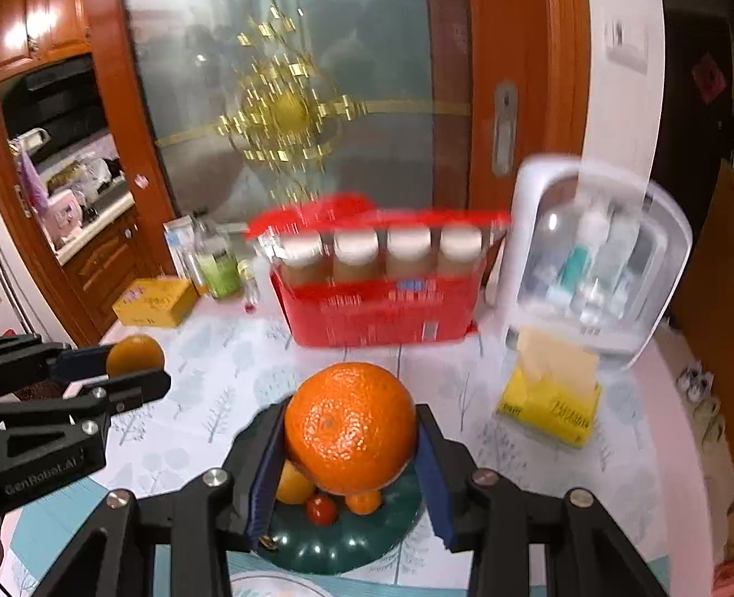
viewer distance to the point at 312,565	10.3 in
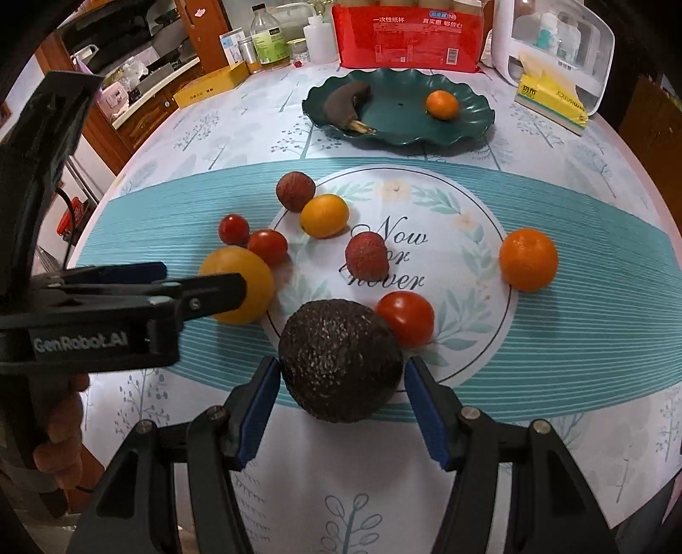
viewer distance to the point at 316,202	7.0 in
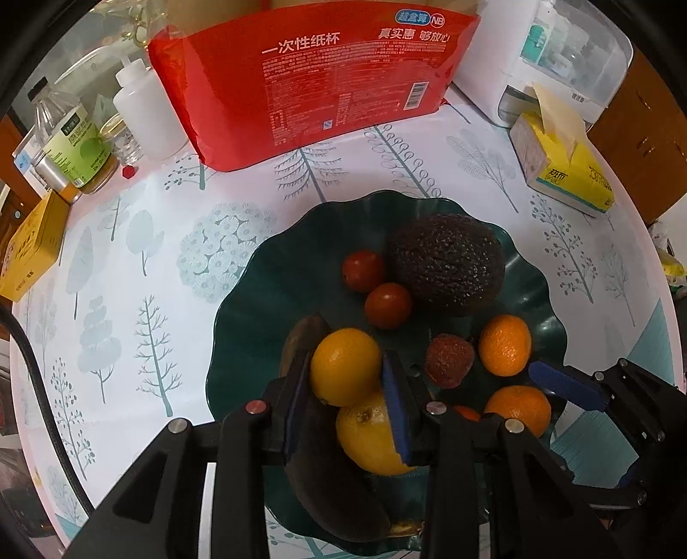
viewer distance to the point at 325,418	4.8 in
